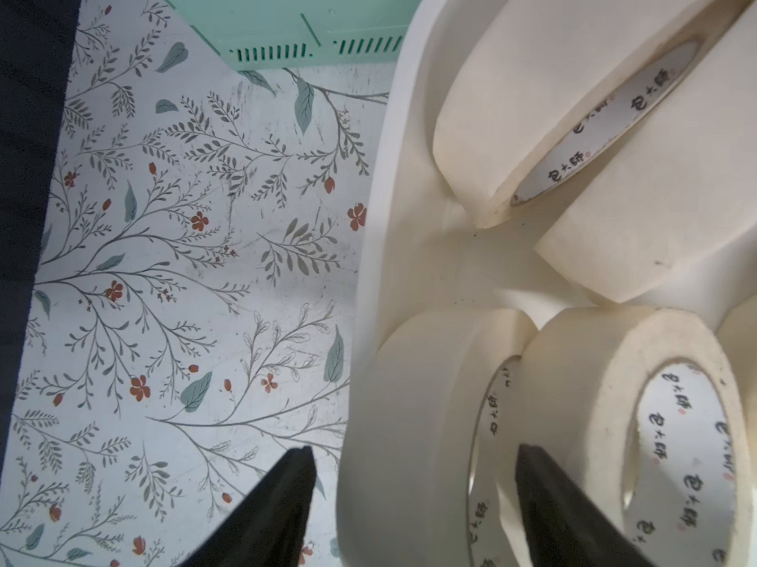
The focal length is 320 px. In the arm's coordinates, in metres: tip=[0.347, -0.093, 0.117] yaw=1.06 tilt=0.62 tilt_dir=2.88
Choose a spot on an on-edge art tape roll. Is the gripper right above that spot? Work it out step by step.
On-edge art tape roll: at (414, 417)
Spot straight below the gripper: (411, 462)
Gap right in the picture ≈ 0.002 m
Gap up in the picture ≈ 0.014 m
Picture right, in the arm's axes = (cos(yaw), sin(yaw)) = (cos(1.06), sin(1.06)) = (0.489, 0.872)
Picture up, in the arm's axes = (-sin(yaw), cos(yaw)) = (-0.872, 0.489)
Move = gap right × picture right + gap up × picture up = 0.002 × (0.489, 0.872) + 0.014 × (-0.872, 0.489) = (-0.011, 0.009) m
New position = tip + move = (0.347, -0.093) + (-0.011, 0.009) = (0.336, -0.084) m
Length of the move = √((-0.011)² + 0.009²) = 0.014 m
Lined up (within 0.02 m)? 0.014 < 0.02, so yes
